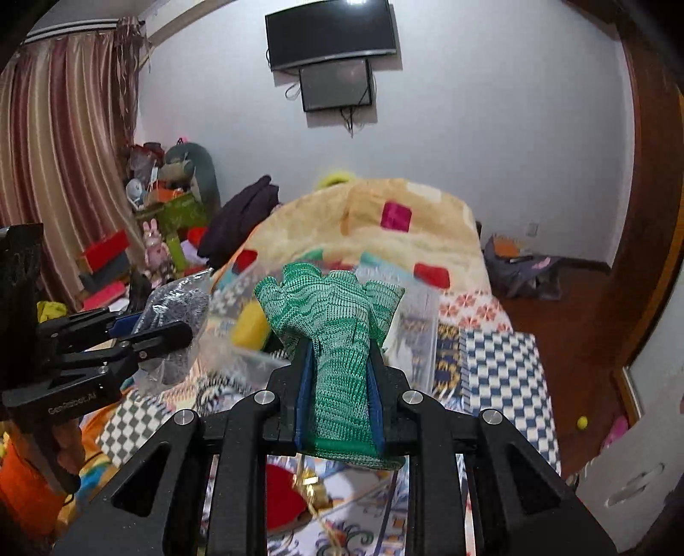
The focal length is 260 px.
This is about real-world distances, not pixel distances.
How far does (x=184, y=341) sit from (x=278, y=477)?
0.14 metres

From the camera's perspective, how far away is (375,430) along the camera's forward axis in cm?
7.3

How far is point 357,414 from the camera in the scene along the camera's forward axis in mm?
84

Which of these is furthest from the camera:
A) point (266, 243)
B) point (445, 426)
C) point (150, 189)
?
point (150, 189)

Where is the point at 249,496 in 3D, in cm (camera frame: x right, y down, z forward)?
(-1.8, 4.6, 4.1)

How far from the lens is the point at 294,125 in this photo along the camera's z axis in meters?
1.40

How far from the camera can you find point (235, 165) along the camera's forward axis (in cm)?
161.7

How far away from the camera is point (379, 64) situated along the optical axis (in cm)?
107.3

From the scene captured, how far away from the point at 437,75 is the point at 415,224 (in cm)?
106.6

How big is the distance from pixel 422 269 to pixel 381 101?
1.16 m

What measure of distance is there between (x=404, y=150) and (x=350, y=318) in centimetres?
150.8

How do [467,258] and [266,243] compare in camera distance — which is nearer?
[467,258]

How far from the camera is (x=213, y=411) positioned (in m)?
0.25

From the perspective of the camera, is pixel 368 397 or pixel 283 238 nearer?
pixel 368 397

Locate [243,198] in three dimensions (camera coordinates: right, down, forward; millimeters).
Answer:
(-365, -344, 981)

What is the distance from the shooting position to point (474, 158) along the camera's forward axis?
1246 millimetres

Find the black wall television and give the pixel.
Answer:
(331, 31)

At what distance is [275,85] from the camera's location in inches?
49.44

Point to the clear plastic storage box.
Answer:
[421,324]
